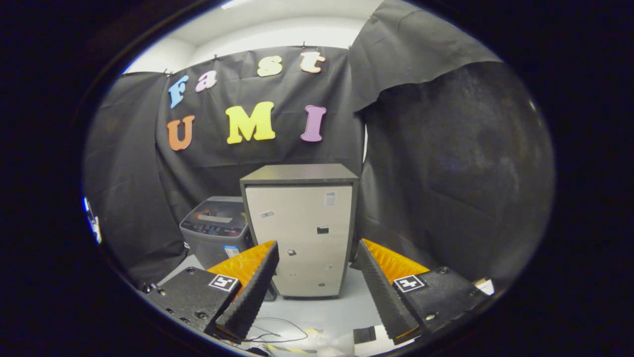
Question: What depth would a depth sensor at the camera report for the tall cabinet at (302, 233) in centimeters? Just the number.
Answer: 58.1

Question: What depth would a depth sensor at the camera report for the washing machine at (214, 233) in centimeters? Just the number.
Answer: 53.4

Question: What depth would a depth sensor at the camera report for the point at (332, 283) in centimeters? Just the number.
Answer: 73.0

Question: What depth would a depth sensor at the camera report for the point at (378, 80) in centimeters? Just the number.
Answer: 57.2

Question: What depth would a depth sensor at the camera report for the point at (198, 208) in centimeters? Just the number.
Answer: 69.1

